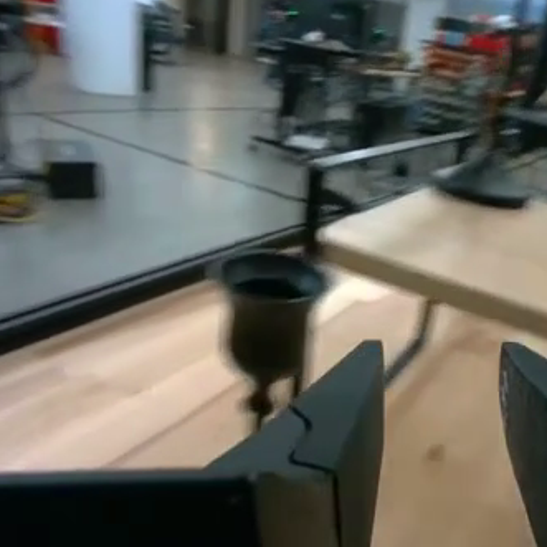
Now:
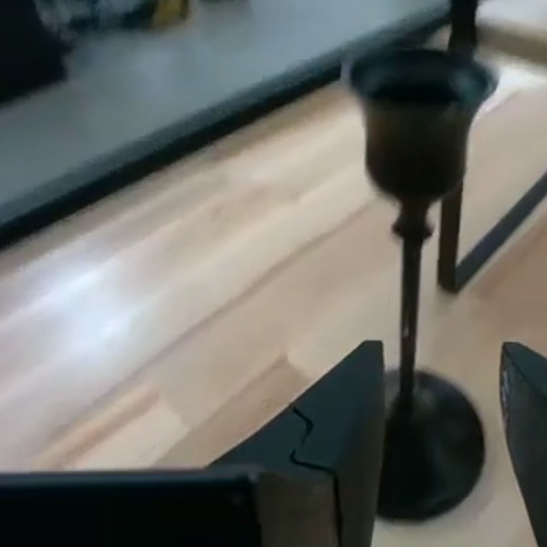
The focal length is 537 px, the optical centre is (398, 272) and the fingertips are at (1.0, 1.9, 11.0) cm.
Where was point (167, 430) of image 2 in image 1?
out of view
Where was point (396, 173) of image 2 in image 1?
[251, 353]
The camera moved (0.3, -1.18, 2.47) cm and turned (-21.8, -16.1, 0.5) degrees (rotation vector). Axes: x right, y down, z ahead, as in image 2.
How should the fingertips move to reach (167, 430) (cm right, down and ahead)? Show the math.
In image 1: out of view, so can't triangulate
Depth: about 24.2 cm
Right of the camera = (x - centre x) * depth / focal length = (167 - 398) * 24.2 / 537 = -10.4 cm
Down from the camera = (y - centre y) * depth / focal length = (430 - 272) * 24.2 / 537 = 7.1 cm
From the fingertips = (right, down, depth) - fingertips = (-10.4, 7.1, 24.2) - (1.0, 1.9, 11.0) = (-11.4, 5.2, 13.2) cm
Between the fingers? no
